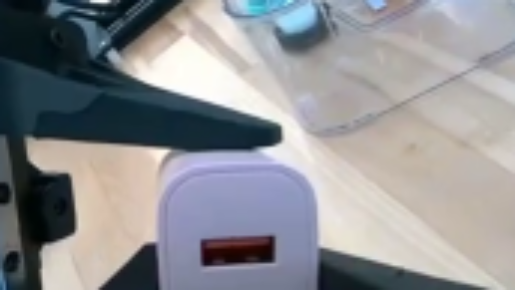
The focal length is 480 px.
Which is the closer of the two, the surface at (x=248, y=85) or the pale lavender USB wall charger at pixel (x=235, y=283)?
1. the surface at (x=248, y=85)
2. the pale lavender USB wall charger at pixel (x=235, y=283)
2.
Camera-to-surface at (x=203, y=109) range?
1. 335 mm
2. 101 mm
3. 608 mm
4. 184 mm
2.
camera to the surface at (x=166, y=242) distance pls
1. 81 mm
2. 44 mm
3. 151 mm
1.
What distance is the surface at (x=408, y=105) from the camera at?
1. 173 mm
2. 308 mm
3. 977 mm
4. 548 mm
2.
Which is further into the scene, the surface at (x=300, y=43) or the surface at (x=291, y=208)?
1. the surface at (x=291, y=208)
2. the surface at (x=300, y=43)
2.
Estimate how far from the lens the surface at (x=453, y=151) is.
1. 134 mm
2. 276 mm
2.
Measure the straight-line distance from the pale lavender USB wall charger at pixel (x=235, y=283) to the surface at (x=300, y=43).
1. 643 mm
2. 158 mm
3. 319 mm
3.
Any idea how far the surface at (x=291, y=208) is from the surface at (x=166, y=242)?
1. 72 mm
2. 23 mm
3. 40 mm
2.
